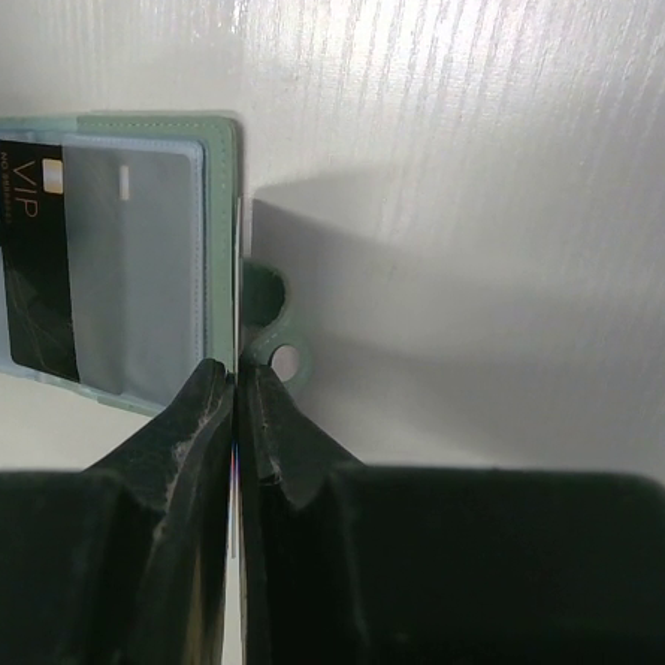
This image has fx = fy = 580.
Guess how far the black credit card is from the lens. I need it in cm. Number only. 19.2
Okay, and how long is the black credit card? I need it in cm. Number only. 8.3
